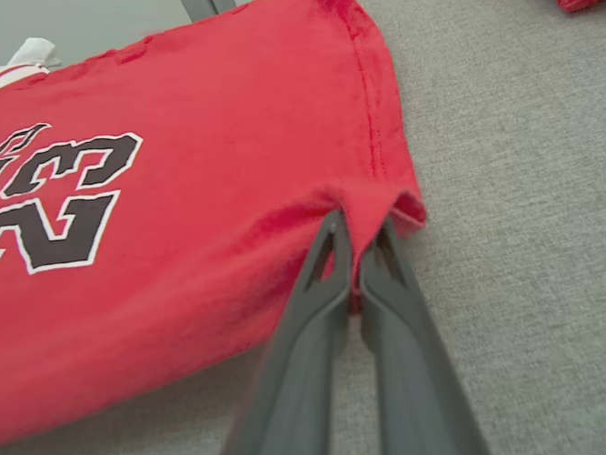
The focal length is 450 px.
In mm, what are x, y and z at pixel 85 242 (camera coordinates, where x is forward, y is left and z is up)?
(209, 97, -6)

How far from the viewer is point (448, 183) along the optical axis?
174mm

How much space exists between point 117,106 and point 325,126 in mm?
152

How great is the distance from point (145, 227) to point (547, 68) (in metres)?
0.198

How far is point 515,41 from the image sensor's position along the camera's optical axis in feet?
0.709

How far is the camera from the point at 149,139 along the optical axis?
0.247m

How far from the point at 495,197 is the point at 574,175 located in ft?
0.100

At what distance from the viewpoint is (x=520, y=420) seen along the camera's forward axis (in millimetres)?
124

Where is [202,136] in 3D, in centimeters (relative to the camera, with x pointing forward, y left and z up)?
(23.4, 5.2, 4.7)

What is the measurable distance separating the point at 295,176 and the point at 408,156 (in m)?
0.048

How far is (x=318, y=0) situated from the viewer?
28.7 centimetres

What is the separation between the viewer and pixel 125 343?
0.461 feet

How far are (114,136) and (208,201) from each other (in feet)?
0.318

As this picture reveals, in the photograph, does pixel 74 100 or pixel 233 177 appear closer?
pixel 233 177

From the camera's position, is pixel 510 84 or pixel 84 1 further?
pixel 84 1

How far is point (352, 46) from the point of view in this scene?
242 millimetres

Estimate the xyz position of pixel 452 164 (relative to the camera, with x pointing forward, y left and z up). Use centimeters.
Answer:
(17.8, -6.1, 2.6)

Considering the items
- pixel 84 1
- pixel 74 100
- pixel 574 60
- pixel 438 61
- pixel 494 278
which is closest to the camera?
pixel 494 278

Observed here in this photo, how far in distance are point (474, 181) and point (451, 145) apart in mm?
23

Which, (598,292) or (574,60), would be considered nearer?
(598,292)

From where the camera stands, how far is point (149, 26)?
688 millimetres

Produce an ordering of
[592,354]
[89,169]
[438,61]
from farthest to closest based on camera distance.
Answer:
1. [89,169]
2. [438,61]
3. [592,354]

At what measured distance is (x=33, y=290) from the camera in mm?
202
